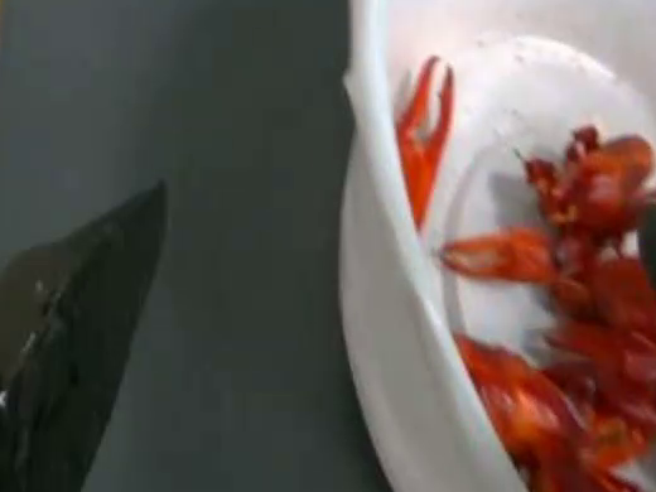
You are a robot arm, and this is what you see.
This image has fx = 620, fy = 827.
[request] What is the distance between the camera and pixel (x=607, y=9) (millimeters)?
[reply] I'd say 251 millimeters.
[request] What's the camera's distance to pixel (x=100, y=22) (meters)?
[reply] About 0.231 meters from the camera.
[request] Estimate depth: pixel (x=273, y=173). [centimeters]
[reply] Depth: 23.1 centimeters.
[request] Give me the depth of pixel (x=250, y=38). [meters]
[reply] Somewhere near 0.248 meters.
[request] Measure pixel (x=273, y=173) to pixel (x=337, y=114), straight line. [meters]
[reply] They're about 0.035 meters apart.
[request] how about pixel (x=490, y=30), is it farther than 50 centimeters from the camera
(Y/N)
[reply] N
